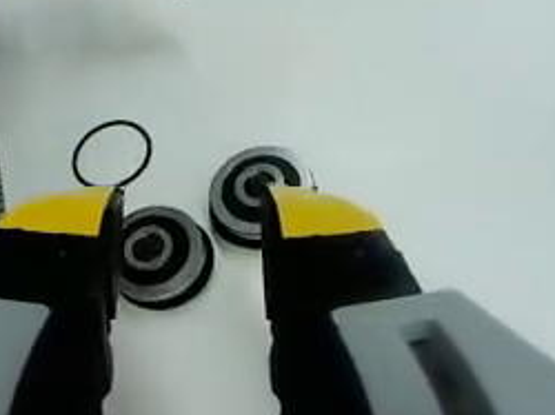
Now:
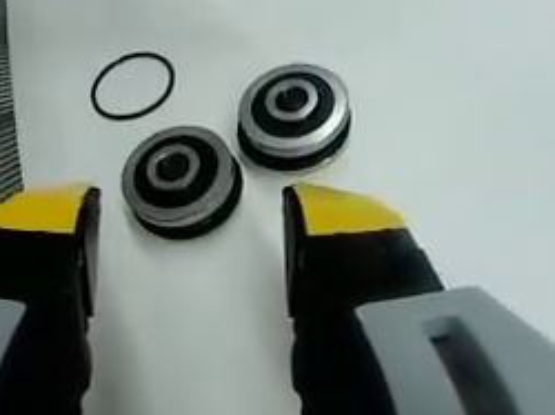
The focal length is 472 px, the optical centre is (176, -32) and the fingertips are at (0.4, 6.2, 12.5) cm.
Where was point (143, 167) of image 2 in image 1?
[121, 245]
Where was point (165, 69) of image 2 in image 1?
[142, 138]
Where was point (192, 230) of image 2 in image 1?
[168, 302]
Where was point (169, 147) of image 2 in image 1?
[145, 228]
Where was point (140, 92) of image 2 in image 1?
[119, 161]
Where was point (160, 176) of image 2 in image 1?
[136, 256]
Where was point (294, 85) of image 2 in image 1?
[261, 170]
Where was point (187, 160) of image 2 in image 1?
[161, 242]
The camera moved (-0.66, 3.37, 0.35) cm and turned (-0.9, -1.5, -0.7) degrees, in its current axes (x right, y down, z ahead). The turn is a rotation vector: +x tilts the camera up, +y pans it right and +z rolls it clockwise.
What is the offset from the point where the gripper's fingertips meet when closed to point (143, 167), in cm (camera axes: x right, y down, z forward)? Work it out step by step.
In image 1: (121, 245)
Lens distortion: too large to triangulate
Depth: about 16.0 cm
Right of the camera: about -1.2 cm
Down from the camera: about 7.2 cm
From the fingertips = (right, down, depth) - fingertips = (-1.2, 7.2, 16.0) - (0.4, 6.2, 12.5) = (-1.6, 1.0, 3.5) cm
Between the fingers? no
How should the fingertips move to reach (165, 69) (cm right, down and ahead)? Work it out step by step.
In image 1: (142, 138)
Lens distortion: too large to triangulate
Depth: about 22.8 cm
Right of the camera = (x - centre x) * depth / focal length = (165 - 176) * 22.8 / 472 = -0.5 cm
Down from the camera = (y - centre y) * depth / focal length = (69 - (-32)) * 22.8 / 472 = 4.9 cm
From the fingertips = (right, down, depth) - fingertips = (-0.5, 4.9, 22.8) - (0.4, 6.2, 12.5) = (-0.9, -1.3, 10.3) cm
Between the fingers? no
